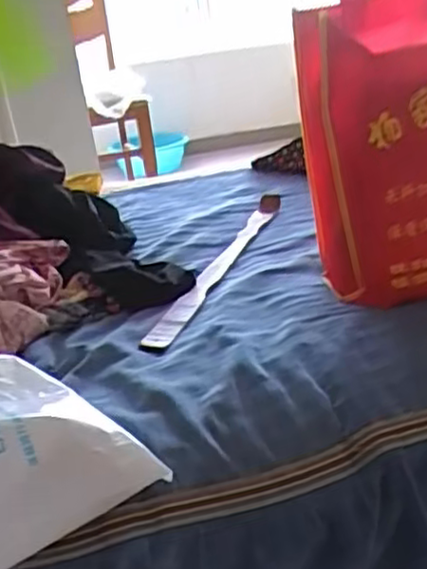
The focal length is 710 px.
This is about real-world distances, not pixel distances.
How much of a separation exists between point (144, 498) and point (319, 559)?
0.17 metres

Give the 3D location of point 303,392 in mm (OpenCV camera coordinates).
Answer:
(86, 103, 666)

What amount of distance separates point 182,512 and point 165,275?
40.9cm

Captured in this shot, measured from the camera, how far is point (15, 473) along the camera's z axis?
55.0cm

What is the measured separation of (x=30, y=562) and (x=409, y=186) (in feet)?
1.77

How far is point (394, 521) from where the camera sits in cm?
59.6

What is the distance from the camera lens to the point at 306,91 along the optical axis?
0.85m

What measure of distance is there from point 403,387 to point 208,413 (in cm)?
18.4

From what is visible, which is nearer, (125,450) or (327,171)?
(125,450)

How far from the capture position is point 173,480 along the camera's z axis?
22.86 inches

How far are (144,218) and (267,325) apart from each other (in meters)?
0.49

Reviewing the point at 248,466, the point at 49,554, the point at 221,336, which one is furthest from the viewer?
the point at 221,336

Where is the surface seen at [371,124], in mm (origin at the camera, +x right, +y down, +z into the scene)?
(163, -163, 745)

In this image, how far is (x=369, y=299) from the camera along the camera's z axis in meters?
0.83

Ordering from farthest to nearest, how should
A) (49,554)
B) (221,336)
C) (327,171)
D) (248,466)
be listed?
(327,171)
(221,336)
(248,466)
(49,554)

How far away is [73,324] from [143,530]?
0.35 meters

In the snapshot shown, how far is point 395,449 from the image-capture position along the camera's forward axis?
603 millimetres

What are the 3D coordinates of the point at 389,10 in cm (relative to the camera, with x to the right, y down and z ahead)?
(19.4, -29.8, 80.9)

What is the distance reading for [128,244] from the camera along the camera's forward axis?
1.09 meters

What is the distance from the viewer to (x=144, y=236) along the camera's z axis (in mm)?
1122

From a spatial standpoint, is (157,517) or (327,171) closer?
(157,517)

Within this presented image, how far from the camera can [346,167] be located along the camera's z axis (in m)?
0.79

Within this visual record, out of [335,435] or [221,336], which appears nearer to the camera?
[335,435]
